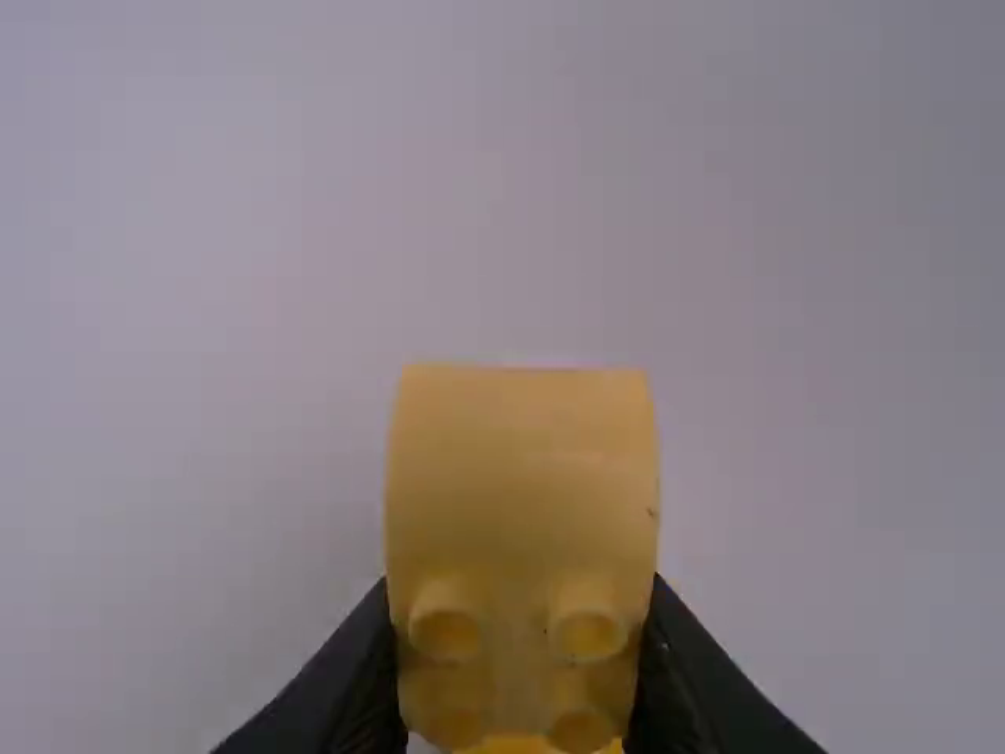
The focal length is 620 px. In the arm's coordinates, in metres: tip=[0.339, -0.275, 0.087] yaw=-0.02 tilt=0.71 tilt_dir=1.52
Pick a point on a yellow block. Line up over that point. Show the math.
Yellow block: at (523, 479)
Going straight down, the gripper lands at: (519, 605)
Error right in the picture ≈ 0.000 m
Error up in the picture ≈ 0.017 m
Picture right, in the arm's axes = (cos(yaw), sin(yaw)) = (cos(-0.02), sin(-0.02)) = (1.000, -0.020)
Picture up, in the arm's axes = (-sin(yaw), cos(yaw)) = (0.020, 1.000)
Move = error right × picture right + error up × picture up = 0.000 × (1.000, -0.020) + 0.017 × (0.020, 1.000) = (0.000, 0.017) m
Goal = tip + move = (0.339, -0.275) + (0.000, 0.017) = (0.339, -0.258) m
Distance to move = √(0.000² + 0.017²) = 0.017 m
Lined up already (within 0.02 m)? 0.017 < 0.02, so yes
